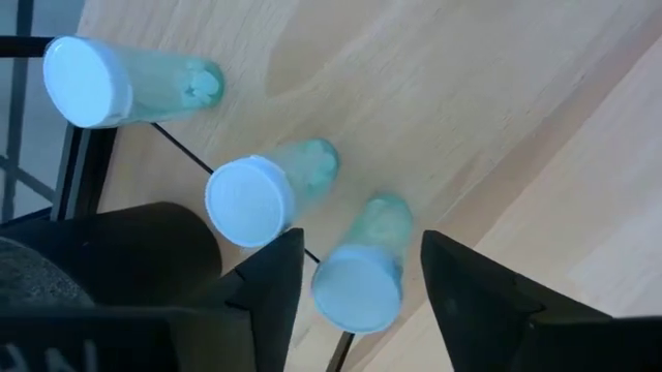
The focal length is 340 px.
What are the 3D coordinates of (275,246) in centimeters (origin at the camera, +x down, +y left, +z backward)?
(1.5, 1.6, -9.0)

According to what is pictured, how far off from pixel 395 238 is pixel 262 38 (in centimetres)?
9.8

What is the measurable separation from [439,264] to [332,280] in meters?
0.029

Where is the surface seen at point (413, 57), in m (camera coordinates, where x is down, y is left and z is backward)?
(-0.050, -0.030, -0.127)

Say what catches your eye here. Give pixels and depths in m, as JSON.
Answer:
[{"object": "shelf", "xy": [434, 93], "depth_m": 0.129}, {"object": "green bottle", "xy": [356, 281], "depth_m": 0.092}]

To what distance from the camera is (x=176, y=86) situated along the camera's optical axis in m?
0.130

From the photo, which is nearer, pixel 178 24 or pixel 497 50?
pixel 497 50

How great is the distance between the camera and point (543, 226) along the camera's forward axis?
0.579 feet

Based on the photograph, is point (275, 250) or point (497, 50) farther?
point (497, 50)

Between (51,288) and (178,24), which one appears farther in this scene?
(51,288)

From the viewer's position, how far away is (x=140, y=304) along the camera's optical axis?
0.162m

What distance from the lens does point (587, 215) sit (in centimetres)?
16.9

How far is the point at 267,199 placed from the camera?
9.2 cm

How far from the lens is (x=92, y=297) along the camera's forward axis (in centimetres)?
14.1

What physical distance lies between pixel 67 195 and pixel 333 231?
207 mm

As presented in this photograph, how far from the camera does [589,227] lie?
17.0cm

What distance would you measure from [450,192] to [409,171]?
0.019 metres

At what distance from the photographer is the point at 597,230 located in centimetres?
17.0
